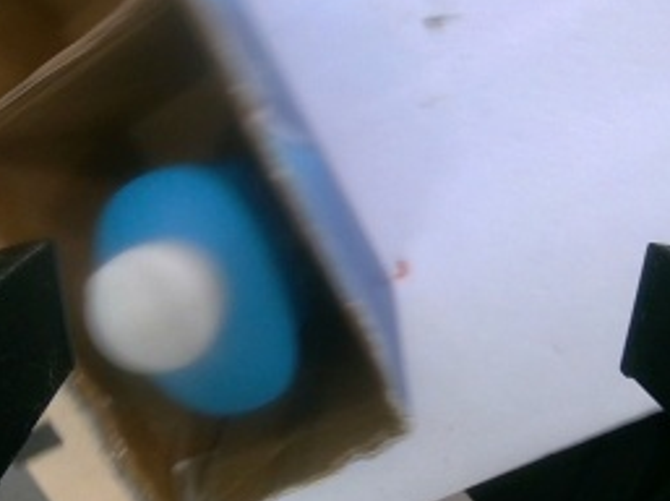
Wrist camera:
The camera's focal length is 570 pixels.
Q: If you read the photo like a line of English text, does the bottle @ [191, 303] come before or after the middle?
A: before
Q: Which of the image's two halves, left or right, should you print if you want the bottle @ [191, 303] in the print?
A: left
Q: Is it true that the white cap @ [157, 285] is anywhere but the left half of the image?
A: no
